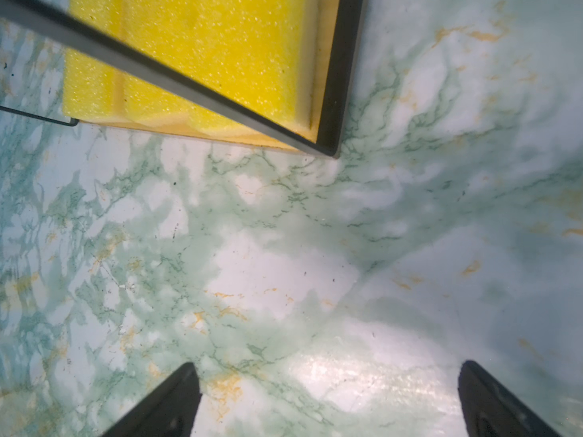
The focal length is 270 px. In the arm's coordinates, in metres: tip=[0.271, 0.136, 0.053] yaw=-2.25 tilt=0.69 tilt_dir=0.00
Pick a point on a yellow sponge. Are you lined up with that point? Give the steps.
Yellow sponge: pixel (92, 96)
Where the gripper would land, going straight down: (365, 335)
Error right in the picture ~ -0.197 m
Error up in the picture ~ 0.144 m
Picture right, in the arm's axes = (cos(yaw), sin(yaw)) = (cos(-2.25), sin(-2.25)) = (-0.628, -0.778)
Picture up, in the arm's axes = (-sin(yaw), cos(yaw)) = (0.778, -0.628)
Move = error right * picture right + error up * picture up = -0.197 * (-0.628, -0.778) + 0.144 * (0.778, -0.628) = (0.236, 0.063) m
Goal = tip + move = (0.271, 0.136) + (0.236, 0.063) = (0.507, 0.199) m
Distance to move = sqrt(0.236**2 + 0.063**2) = 0.244 m
Lined up (within 0.02 m)? 0.244 >= 0.02, so no
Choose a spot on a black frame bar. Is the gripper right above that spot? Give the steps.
Black frame bar: pixel (10, 8)
Where the gripper would land, going straight down: (365, 335)
Error right in the picture ~ -0.015 m
Error up in the picture ~ 0.078 m
Picture right, in the arm's axes = (cos(yaw), sin(yaw)) = (cos(-2.25), sin(-2.25)) = (-0.628, -0.778)
Picture up, in the arm's axes = (-sin(yaw), cos(yaw)) = (0.778, -0.628)
Move = error right * picture right + error up * picture up = -0.015 * (-0.628, -0.778) + 0.078 * (0.778, -0.628) = (0.070, -0.037) m
Goal = tip + move = (0.271, 0.136) + (0.070, -0.037) = (0.341, 0.099) m
Distance to move = sqrt(0.070**2 + (-0.037)**2) = 0.079 m
Lined up (within 0.02 m)? 0.079 >= 0.02, so no
